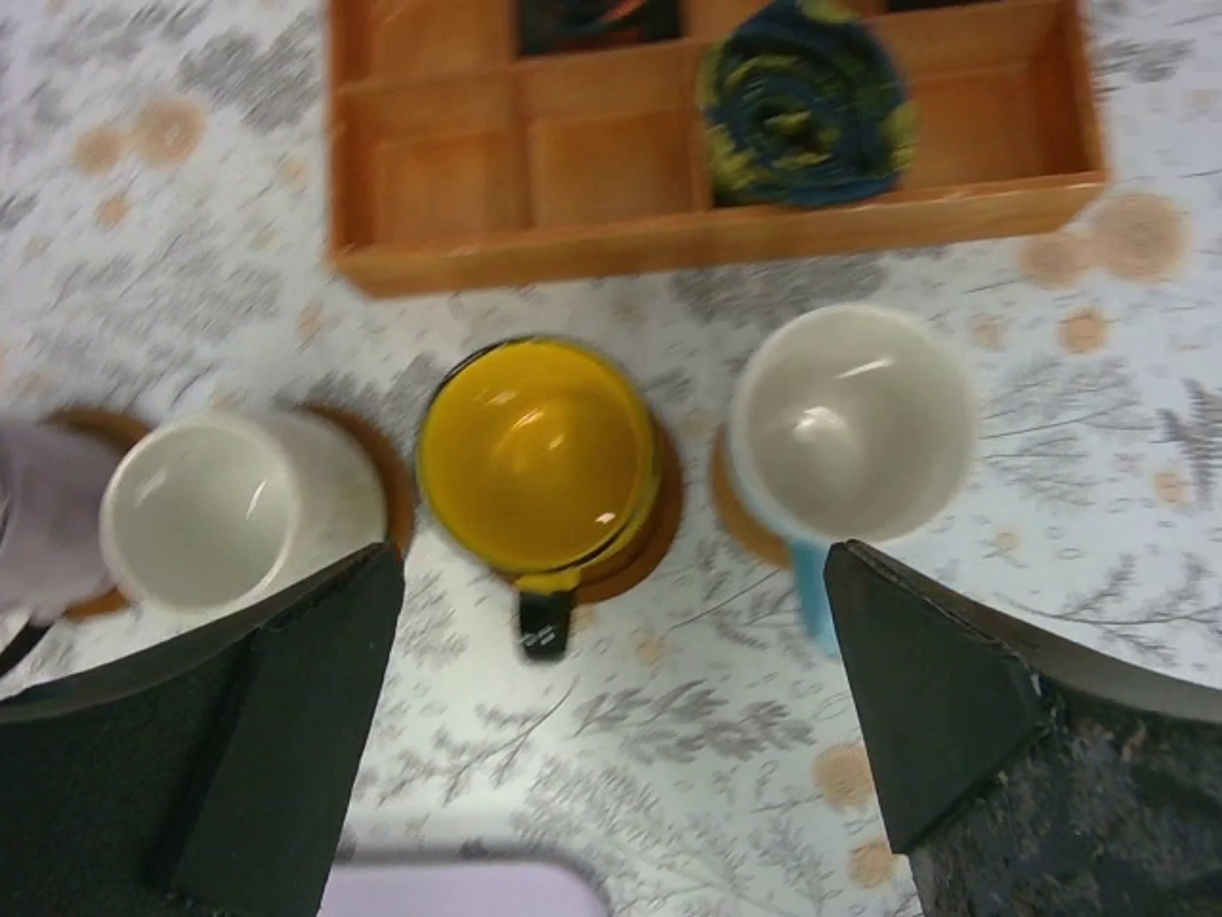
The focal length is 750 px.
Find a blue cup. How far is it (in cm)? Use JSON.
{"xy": [850, 421], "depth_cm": 33.7}
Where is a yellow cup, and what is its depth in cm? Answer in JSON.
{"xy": [537, 453], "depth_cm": 35.7}
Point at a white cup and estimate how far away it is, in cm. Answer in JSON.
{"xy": [201, 512], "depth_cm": 32.5}
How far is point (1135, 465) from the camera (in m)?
0.342
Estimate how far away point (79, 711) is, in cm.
6.6
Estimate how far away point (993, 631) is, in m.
0.094
